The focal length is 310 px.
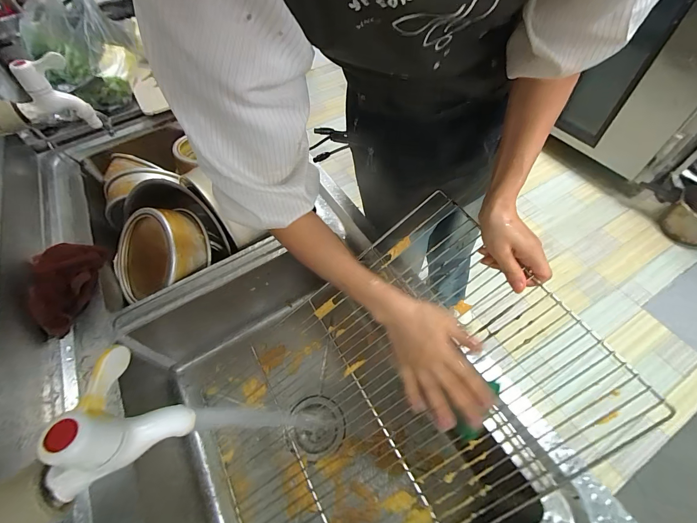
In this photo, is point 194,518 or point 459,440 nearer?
point 459,440

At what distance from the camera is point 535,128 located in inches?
15.67

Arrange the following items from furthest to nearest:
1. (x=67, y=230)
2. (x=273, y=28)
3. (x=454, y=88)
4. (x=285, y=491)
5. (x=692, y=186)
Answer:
1. (x=692, y=186)
2. (x=67, y=230)
3. (x=285, y=491)
4. (x=454, y=88)
5. (x=273, y=28)

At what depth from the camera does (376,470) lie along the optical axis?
1.795ft

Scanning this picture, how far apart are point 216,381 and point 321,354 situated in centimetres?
21.6

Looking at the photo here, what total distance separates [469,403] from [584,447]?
0.131m

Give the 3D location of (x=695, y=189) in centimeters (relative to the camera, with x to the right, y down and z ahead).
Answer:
(152.7, -31.7, 136.9)

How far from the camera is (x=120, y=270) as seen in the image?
0.619m

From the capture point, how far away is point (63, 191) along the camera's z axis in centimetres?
68.6

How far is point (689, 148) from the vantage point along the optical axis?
4.355ft

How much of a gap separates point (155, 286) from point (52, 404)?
0.691 ft

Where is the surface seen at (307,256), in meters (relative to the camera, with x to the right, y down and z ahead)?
(-0.058, -0.007, 0.436)

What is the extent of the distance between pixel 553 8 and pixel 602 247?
1.510 meters

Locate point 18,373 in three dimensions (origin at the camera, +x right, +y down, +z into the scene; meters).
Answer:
(-0.443, 0.150, 0.416)

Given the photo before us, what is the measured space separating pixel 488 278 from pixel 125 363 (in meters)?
0.431

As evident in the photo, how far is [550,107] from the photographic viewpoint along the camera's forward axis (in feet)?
1.277

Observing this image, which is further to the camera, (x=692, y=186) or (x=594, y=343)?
(x=692, y=186)

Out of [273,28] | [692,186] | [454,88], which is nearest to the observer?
[273,28]

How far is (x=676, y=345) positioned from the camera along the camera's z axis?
3.809 feet

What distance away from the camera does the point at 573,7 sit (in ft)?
0.983

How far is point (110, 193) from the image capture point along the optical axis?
680 millimetres

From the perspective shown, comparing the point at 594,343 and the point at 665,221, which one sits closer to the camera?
the point at 594,343

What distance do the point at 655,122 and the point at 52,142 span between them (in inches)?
80.10
